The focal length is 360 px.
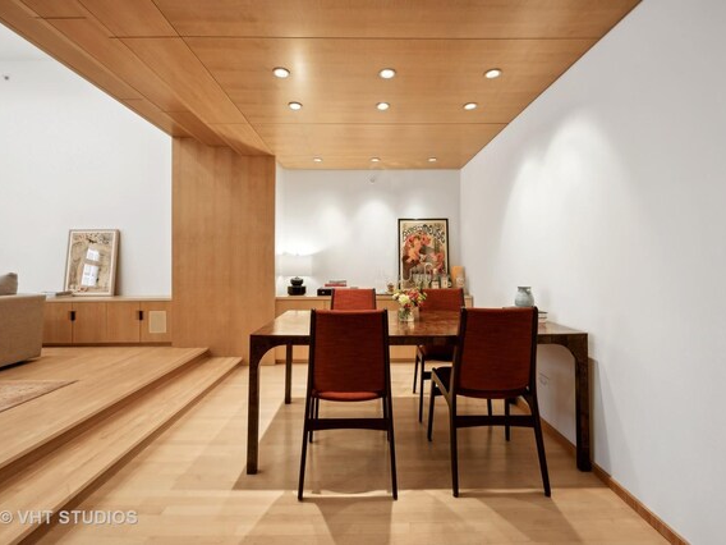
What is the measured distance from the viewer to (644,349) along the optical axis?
1.84m

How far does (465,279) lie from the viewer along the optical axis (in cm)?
501

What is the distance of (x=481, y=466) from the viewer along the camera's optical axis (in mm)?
2331

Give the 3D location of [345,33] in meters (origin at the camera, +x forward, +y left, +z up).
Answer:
(2.14, 0.10, 1.43)

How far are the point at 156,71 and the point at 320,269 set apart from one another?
3178mm

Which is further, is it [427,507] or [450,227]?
[450,227]

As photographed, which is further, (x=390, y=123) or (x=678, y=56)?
(x=390, y=123)

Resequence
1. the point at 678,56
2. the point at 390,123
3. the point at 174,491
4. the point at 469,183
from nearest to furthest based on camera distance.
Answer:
1. the point at 678,56
2. the point at 174,491
3. the point at 390,123
4. the point at 469,183

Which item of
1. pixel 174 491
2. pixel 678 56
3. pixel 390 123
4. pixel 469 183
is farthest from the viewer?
pixel 469 183

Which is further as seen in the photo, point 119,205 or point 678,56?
point 119,205

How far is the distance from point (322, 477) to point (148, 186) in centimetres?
480

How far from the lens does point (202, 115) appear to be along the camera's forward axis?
3444 millimetres

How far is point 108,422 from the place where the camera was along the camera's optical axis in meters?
2.72

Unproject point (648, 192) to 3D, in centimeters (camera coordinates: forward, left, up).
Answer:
(182, -147, 41)

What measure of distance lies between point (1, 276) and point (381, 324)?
4.14 m

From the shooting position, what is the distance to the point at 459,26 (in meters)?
2.08

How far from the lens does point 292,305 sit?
15.3 feet

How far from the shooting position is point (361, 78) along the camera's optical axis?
265 cm

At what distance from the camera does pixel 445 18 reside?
201cm

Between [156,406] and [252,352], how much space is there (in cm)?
152

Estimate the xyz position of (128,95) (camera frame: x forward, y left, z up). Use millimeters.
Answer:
(3147, 2065, 1559)

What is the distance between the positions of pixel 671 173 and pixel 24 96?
746 cm

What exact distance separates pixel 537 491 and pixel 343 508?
112cm
